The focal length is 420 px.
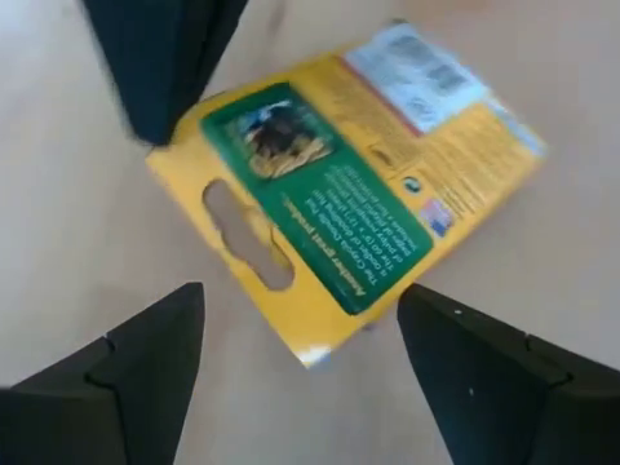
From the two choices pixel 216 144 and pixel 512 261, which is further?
pixel 512 261

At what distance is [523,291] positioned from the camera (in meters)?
0.143

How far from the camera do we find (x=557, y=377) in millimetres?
66

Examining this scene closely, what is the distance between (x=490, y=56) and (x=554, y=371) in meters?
0.149

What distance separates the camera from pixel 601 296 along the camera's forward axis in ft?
0.474

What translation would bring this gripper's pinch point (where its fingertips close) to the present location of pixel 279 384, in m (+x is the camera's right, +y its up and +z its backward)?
(-0.008, -0.028, -0.016)

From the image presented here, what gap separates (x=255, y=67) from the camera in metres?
0.167

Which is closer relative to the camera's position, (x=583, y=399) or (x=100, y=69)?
(x=583, y=399)

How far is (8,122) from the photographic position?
150 mm

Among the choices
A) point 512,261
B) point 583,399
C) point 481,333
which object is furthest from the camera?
point 512,261

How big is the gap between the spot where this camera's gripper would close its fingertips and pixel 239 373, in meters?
0.036

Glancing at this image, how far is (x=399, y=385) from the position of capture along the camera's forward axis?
0.129m

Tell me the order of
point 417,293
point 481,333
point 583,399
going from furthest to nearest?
1. point 417,293
2. point 481,333
3. point 583,399

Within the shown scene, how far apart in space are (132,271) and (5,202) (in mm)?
55

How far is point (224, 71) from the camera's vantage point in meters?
0.166

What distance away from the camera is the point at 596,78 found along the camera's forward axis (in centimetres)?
17.8

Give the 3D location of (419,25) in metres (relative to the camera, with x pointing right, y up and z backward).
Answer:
(0.046, 0.088, -0.182)

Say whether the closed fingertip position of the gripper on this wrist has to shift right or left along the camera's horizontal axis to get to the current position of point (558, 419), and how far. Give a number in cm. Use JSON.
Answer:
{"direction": "right", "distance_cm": 3.5}

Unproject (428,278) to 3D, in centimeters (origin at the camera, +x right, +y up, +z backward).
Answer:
(3.8, -1.5, -14.2)

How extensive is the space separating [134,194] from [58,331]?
5.2 cm

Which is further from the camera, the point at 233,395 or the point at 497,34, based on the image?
the point at 497,34

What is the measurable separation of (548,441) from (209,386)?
3.53 inches

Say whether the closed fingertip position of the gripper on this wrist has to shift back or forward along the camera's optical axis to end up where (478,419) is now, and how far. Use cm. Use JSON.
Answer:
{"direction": "back", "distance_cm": 3.2}

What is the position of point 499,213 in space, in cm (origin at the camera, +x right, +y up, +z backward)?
(6.5, 0.7, -15.3)

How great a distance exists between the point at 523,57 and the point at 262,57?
4.20 inches

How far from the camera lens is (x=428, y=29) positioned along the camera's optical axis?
0.181 m

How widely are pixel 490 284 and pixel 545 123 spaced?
0.071m
